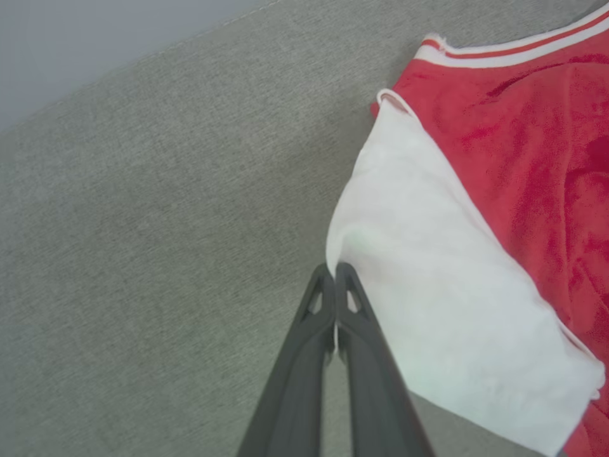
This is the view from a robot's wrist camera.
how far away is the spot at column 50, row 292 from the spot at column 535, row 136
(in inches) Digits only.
11.1
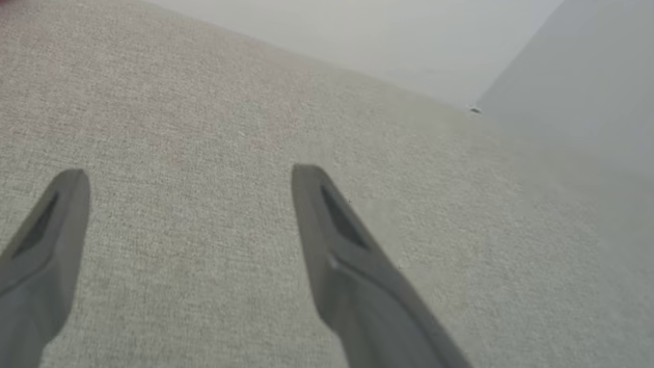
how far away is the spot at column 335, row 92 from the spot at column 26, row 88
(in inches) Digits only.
9.0
